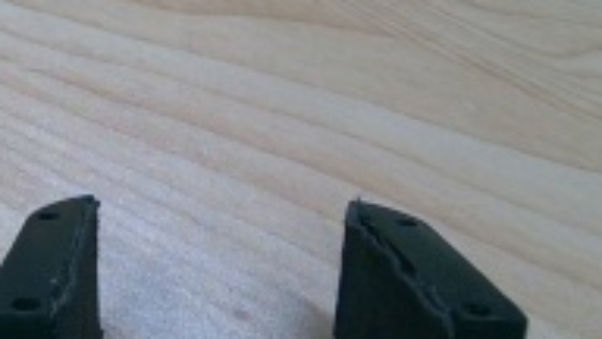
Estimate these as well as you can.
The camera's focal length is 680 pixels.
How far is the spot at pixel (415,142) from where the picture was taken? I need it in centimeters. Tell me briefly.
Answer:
Depth: 14.2 centimetres.
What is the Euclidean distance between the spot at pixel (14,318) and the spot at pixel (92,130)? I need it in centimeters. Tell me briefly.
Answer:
Estimated: 7.4 centimetres.
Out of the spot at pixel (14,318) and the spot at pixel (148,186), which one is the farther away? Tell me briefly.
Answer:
Probably the spot at pixel (148,186).
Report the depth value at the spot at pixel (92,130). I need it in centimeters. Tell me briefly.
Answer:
It's 13.1 centimetres away.
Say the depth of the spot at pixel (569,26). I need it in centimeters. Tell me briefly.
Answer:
It's 17.3 centimetres away.
